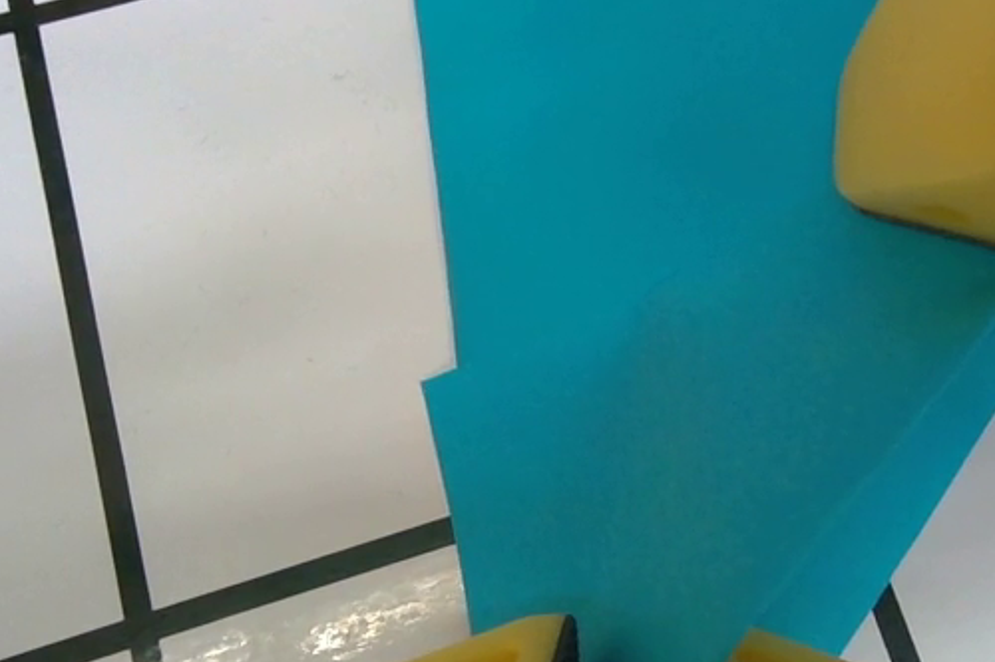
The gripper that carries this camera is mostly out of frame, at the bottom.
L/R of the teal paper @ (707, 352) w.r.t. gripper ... right
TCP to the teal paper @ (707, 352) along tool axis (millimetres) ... 31
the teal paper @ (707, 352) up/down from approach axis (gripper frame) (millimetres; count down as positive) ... -25
